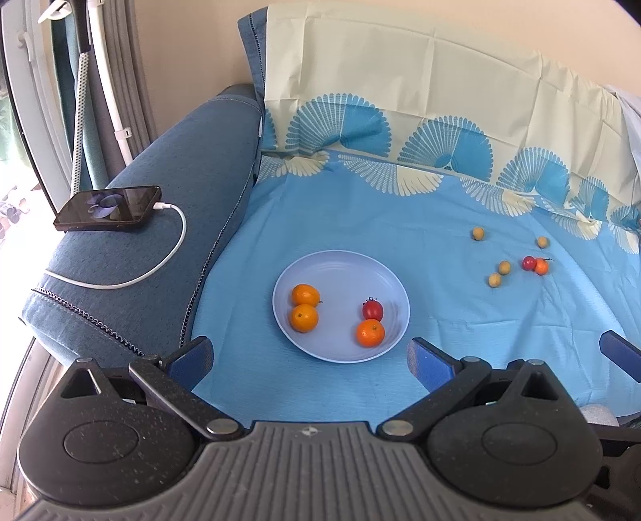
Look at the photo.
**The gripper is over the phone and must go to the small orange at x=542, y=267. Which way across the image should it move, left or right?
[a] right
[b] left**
[a]

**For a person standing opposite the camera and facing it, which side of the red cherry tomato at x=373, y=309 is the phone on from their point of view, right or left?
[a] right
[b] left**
[a]

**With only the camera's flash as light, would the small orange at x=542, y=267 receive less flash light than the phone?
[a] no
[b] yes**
[b]

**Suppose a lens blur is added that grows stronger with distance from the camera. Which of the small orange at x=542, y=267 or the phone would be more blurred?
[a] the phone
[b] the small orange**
[b]

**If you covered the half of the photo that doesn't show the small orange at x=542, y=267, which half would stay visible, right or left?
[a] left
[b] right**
[b]

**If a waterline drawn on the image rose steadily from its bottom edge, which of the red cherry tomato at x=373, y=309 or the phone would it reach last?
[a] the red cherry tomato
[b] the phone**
[b]

